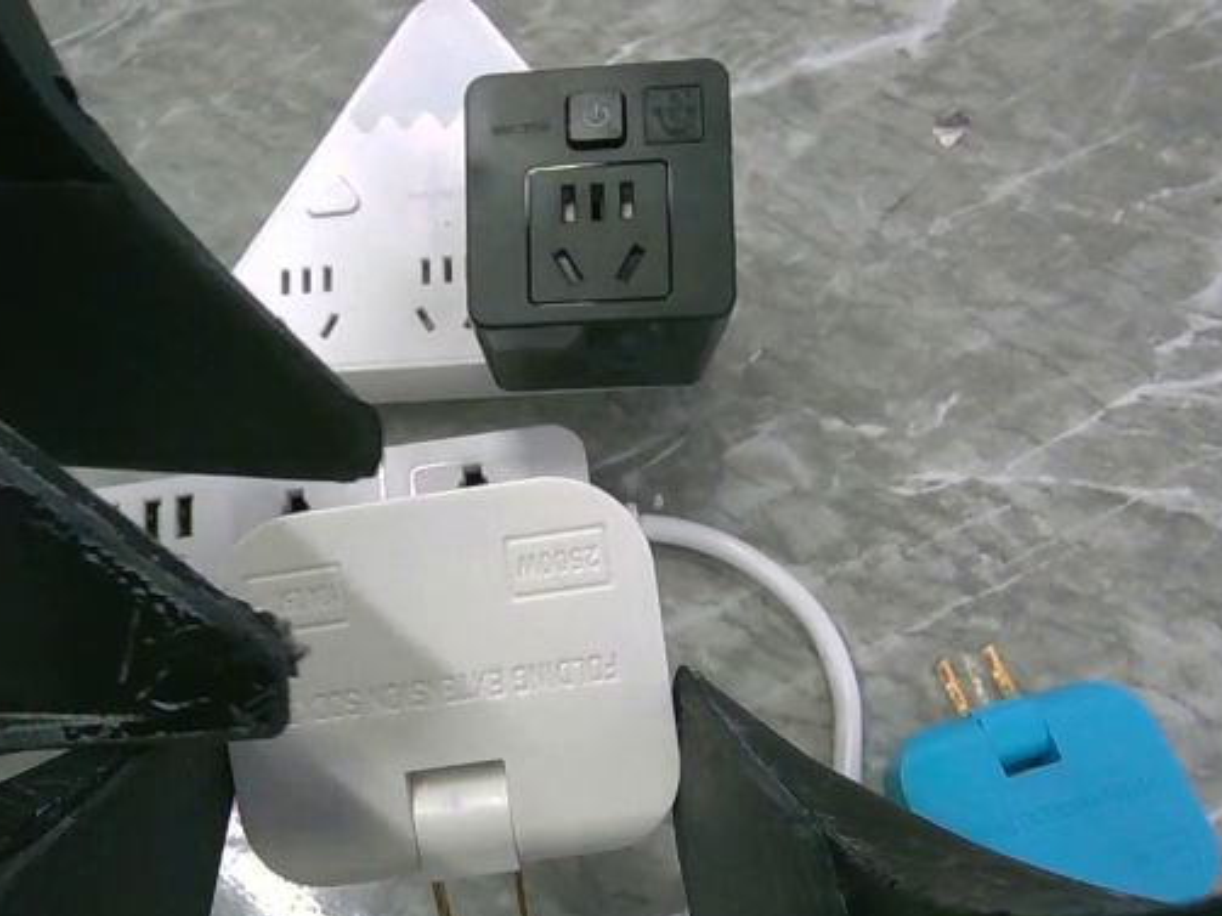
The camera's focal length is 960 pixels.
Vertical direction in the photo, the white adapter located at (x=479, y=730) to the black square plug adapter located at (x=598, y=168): up.
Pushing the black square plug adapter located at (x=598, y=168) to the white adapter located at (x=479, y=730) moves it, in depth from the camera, closer
